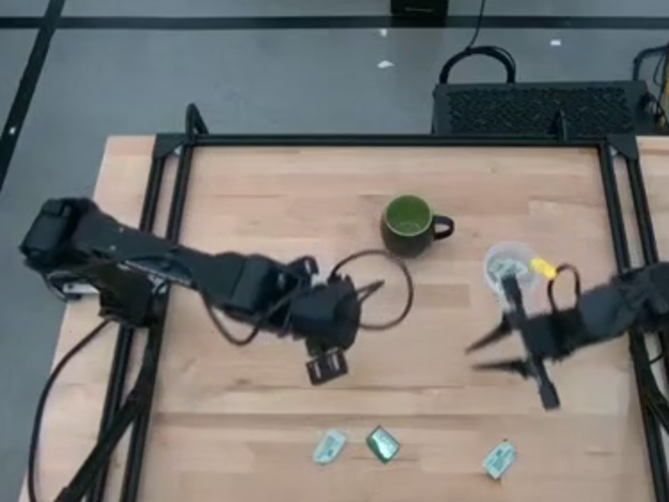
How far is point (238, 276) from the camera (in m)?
0.649
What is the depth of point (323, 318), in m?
0.664
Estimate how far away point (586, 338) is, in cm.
72.4
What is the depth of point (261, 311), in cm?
65.1
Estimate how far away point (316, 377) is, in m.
0.774
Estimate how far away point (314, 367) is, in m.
0.779
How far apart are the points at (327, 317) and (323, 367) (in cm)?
14.9
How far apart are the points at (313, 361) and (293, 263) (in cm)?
14.6
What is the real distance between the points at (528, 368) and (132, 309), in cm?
60.4
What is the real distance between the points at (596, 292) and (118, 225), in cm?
55.5
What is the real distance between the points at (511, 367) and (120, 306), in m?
0.598
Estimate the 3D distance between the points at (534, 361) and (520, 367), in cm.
3.0
